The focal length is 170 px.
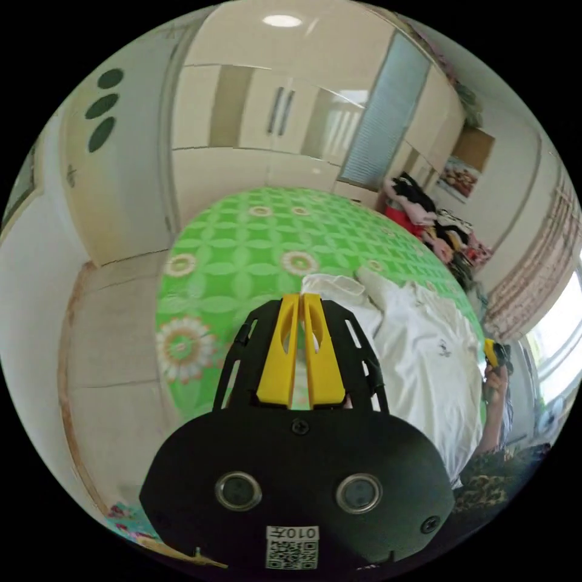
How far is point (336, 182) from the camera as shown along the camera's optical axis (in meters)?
1.01

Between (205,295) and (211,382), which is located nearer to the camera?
(211,382)

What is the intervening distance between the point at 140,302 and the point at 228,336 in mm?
1445

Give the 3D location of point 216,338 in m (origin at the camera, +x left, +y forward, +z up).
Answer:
(0.112, 0.232, -0.062)

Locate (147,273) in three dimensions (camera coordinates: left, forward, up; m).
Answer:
(1.382, 1.256, 0.215)

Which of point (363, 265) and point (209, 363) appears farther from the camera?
point (363, 265)

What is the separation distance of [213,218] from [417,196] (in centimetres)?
138.6

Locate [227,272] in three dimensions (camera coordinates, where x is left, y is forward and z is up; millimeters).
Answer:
(126, 311, 46)

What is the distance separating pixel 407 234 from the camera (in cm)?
80.1

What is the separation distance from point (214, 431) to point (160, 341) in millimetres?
235

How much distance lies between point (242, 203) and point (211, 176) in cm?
44.3

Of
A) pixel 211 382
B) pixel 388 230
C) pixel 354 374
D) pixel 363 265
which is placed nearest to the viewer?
pixel 354 374

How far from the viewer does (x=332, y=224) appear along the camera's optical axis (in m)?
0.56

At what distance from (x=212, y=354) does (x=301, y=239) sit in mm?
353

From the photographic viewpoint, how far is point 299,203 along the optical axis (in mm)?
607

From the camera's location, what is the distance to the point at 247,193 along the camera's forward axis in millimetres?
567

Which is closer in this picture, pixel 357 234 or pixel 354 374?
pixel 354 374

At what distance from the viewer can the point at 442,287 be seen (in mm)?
545

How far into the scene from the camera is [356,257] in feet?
1.52

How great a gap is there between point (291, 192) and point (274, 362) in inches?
30.71

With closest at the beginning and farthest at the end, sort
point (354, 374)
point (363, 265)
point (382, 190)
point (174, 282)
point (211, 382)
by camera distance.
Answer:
point (354, 374) → point (211, 382) → point (174, 282) → point (363, 265) → point (382, 190)

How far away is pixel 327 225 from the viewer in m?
0.54

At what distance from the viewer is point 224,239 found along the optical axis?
367mm
